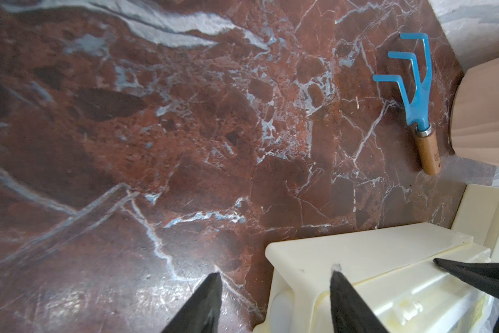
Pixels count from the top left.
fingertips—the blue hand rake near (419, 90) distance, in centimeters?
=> about 25.5 cm
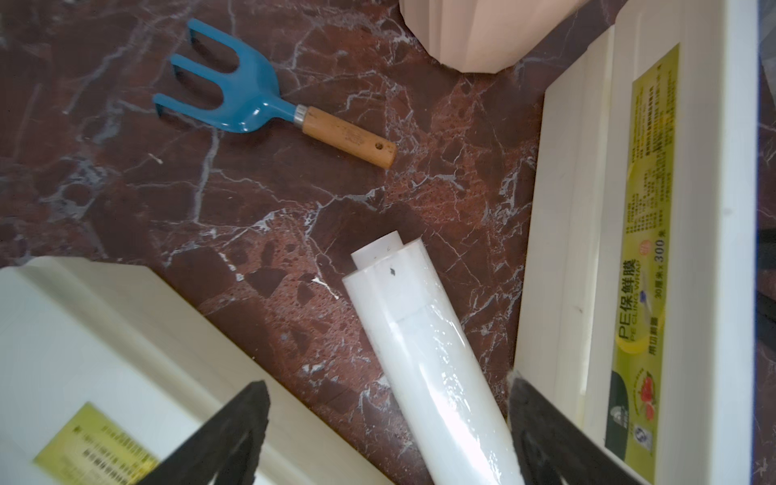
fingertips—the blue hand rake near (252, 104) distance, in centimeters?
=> about 22.3 cm
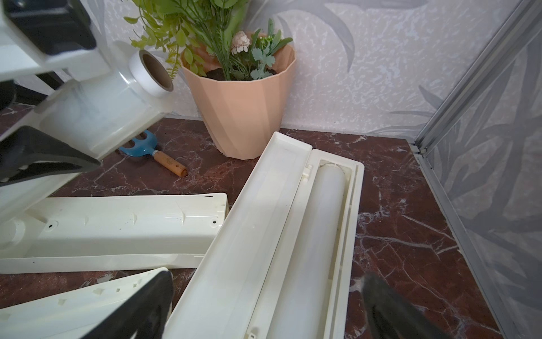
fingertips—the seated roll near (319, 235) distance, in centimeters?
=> about 19.2 cm
